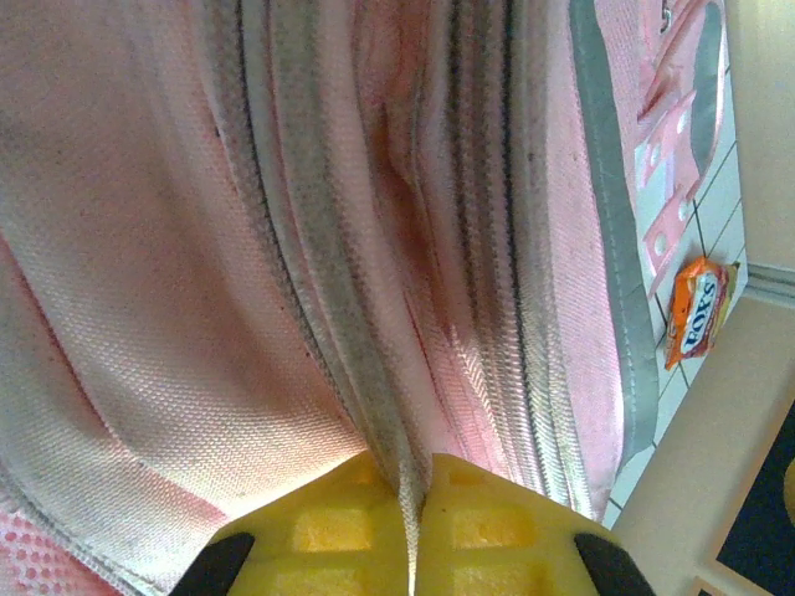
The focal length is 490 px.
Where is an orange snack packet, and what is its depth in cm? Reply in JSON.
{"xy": [704, 284], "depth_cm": 53.7}
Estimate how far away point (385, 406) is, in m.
0.08
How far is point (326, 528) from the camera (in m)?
0.07
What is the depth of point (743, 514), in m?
0.65
